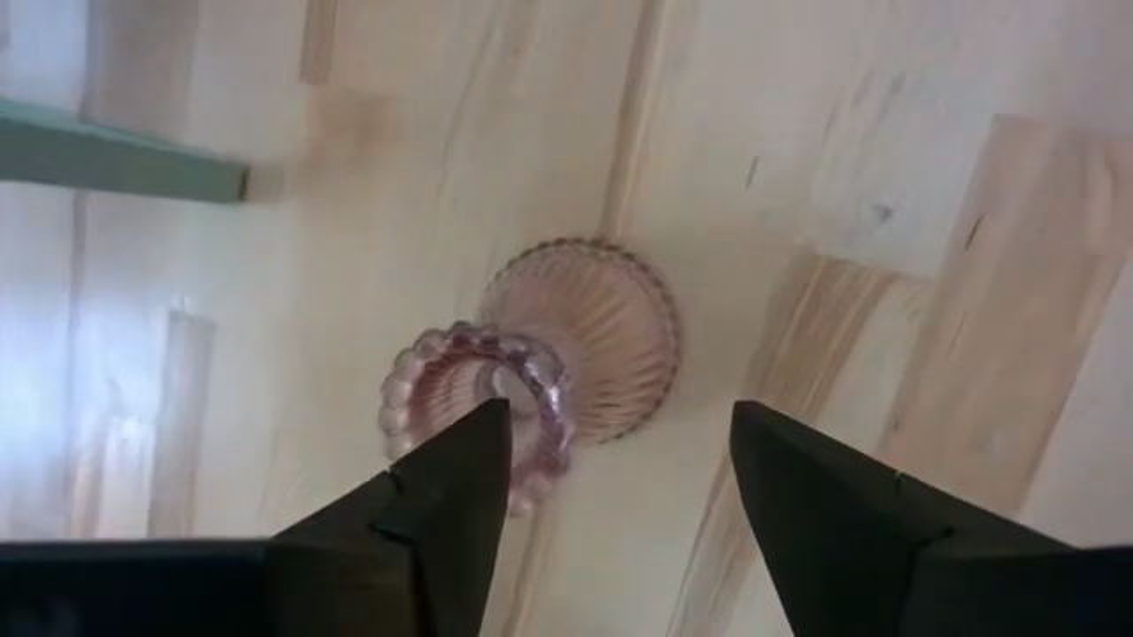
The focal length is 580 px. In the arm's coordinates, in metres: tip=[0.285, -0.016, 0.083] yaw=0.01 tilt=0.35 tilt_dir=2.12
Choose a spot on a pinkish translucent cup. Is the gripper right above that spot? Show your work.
Pinkish translucent cup: at (576, 345)
Where the gripper would land: (652, 361)
Gap right in the picture ≈ -0.028 m
Gap up in the picture ≈ 0.006 m
Picture right, in the arm's axes = (cos(yaw), sin(yaw)) = (cos(0.01), sin(0.01)) = (1.000, 0.010)
Picture up, in the arm's axes = (-sin(yaw), cos(yaw)) = (-0.010, 1.000)
Move = gap right × picture right + gap up × picture up = -0.028 × (1.000, 0.010) + 0.006 × (-0.010, 1.000) = (-0.028, 0.006) m
New position = tip + move = (0.285, -0.016) + (-0.028, 0.006) = (0.257, -0.010) m
Distance to move = √((-0.028)² + 0.006²) = 0.029 m
Lined up (within 0.02 m)? 0.029 ≥ 0.02, so no
